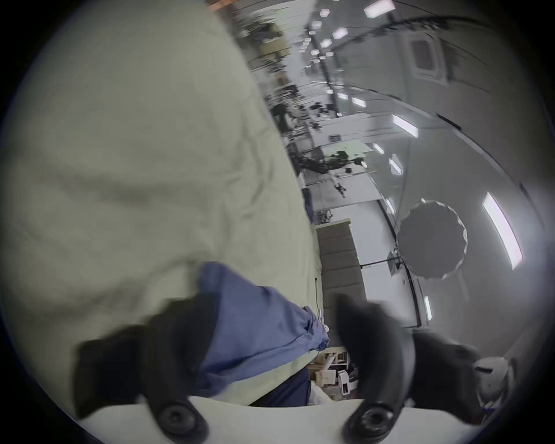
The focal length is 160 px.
Which is further off, the surface at (314, 243) or the surface at (159, 306)?
The surface at (314, 243).
The surface at (228, 151) further away than the surface at (402, 253)? (yes/no)
No.
Verify: the surface at (245, 194) has smaller depth from the camera than the surface at (305, 244). (yes/no)
Yes.
From this vantage point, how far off is the surface at (186, 265) in inches?
~6.1 inches.
Estimate the true distance between the surface at (228, 151) and the surface at (314, 243). Report lengths in inches.
~50.8 inches.
In three-dimensional space, how far apart are the surface at (186, 265) and the surface at (305, 244) in inches?
~33.6 inches.
